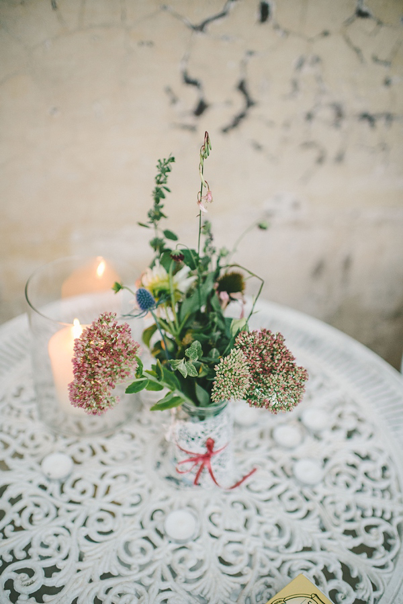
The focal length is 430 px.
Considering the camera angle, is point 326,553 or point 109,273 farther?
point 109,273

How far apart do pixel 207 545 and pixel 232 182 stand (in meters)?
0.93

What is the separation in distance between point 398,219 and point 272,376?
1.10 metres

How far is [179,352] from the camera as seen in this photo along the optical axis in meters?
0.63

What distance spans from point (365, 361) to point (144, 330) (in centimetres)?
55

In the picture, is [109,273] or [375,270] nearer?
[109,273]

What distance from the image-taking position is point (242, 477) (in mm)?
742

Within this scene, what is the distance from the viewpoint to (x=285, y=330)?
107cm

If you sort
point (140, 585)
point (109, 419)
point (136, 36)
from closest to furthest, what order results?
point (140, 585) → point (109, 419) → point (136, 36)

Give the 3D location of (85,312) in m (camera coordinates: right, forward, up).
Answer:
(-0.26, 0.96, -0.02)

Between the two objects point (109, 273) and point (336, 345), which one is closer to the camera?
point (109, 273)

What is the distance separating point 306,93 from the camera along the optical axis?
3.70ft

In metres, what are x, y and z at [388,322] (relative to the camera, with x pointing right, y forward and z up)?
(0.69, 1.59, -0.07)

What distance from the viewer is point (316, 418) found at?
841 millimetres

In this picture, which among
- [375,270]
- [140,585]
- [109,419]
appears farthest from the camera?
[375,270]

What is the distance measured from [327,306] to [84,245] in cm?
86

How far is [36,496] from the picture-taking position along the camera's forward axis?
27.4 inches

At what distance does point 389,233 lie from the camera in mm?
1404

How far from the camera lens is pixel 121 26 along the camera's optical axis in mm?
976

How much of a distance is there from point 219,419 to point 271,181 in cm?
82

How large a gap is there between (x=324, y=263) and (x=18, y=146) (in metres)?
0.98

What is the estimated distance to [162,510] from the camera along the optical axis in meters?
0.69

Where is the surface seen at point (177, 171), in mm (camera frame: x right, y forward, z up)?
(-65, 1181, 356)
